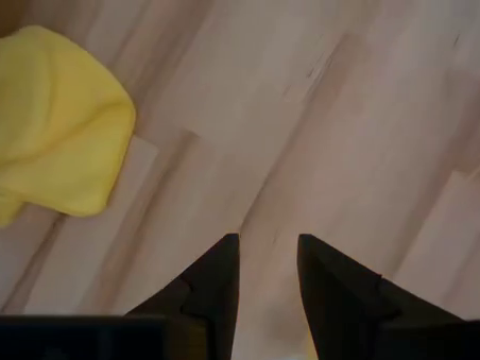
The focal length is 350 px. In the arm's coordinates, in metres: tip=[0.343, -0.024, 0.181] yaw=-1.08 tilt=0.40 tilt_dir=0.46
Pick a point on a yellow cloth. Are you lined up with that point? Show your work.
Yellow cloth: pixel (17, 109)
Where the gripper would land: (252, 228)
Gap right in the picture: about -0.186 m
Gap up in the picture: about 0.095 m
Picture right, in the arm's axes = (cos(yaw), sin(yaw)) = (cos(-1.08), sin(-1.08)) = (0.471, -0.882)
Picture up, in the arm's axes = (-sin(yaw), cos(yaw)) = (0.882, 0.471)
Move = gap right * picture right + gap up * picture up = -0.186 * (0.471, -0.882) + 0.095 * (0.882, 0.471) = (-0.004, 0.209) m
Goal = tip + move = (0.343, -0.024) + (-0.004, 0.209) = (0.339, 0.185) m
Length of the move = sqrt((-0.004)^2 + 0.209^2) = 0.209 m
Lined up (within 0.02 m)? 0.209 >= 0.02, so no
